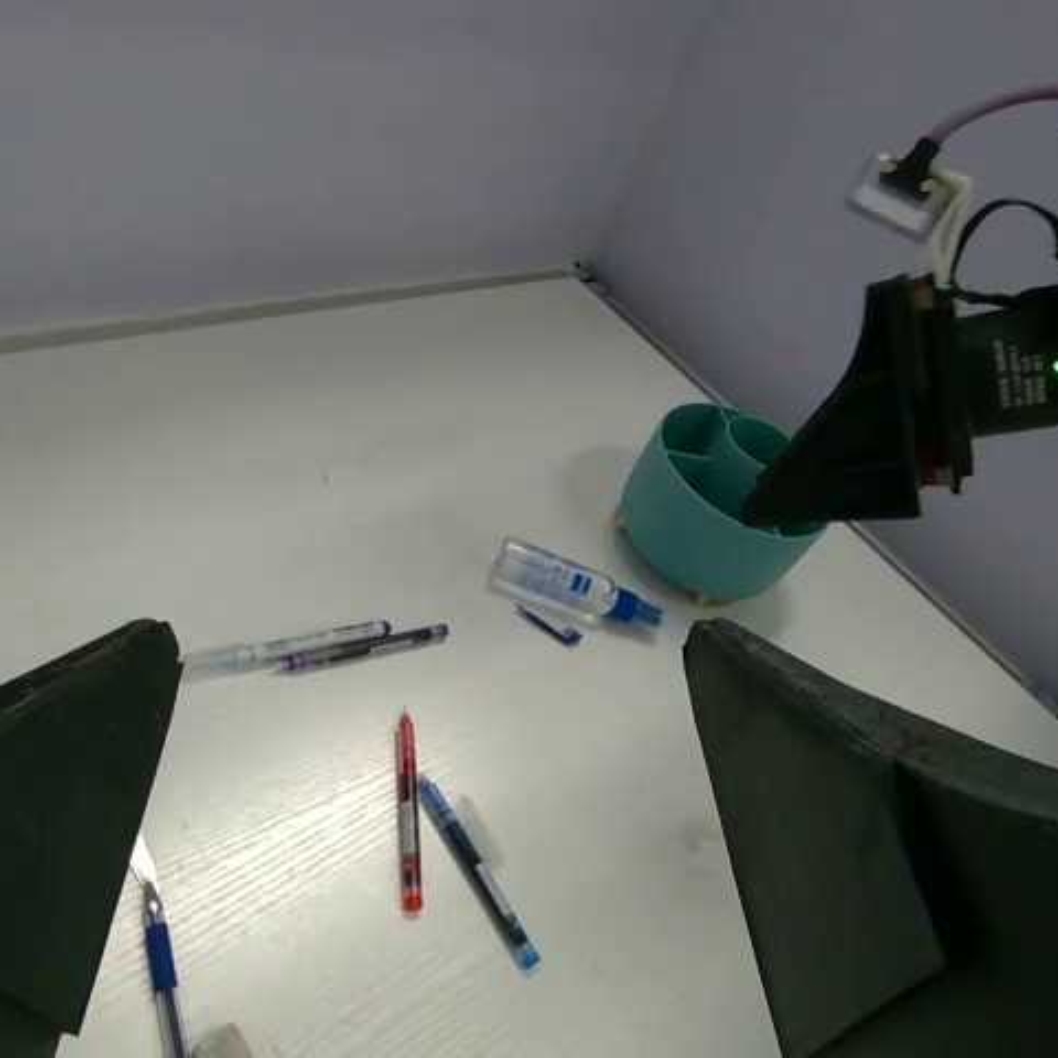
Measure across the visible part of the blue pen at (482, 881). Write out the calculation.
Physical size ≈ 11.7 cm
Edges: (420, 776), (534, 968)
Size in the image = sqrt((534 - 420)^2 + (968 - 776)^2) = 223 px
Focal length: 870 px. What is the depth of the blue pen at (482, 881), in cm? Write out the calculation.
Distance = focal length * physical size / size in the image = 870 * 11.7 / 223 = 45.6 cm
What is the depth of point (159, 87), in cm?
60.9
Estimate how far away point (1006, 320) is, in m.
0.359
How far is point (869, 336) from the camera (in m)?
0.357
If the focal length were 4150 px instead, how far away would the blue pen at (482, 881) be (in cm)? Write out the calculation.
Distance = focal length * physical size / size in the image = 4150 * 11.7 / 223 = 217.7 cm
